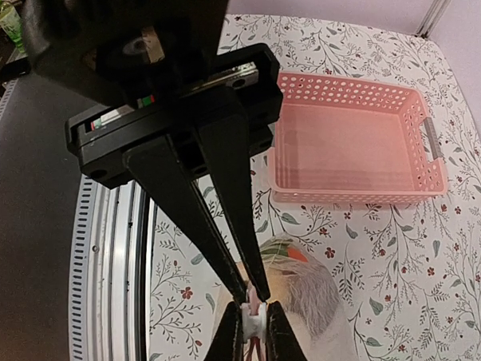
Q: Please say if the pink slatted plastic basket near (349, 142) is on the left or right of the tool.
A: Right for the pink slatted plastic basket.
Q: how far ahead of the gripper tips is the pink slatted plastic basket along its axis
A: Something like 38.6 cm.
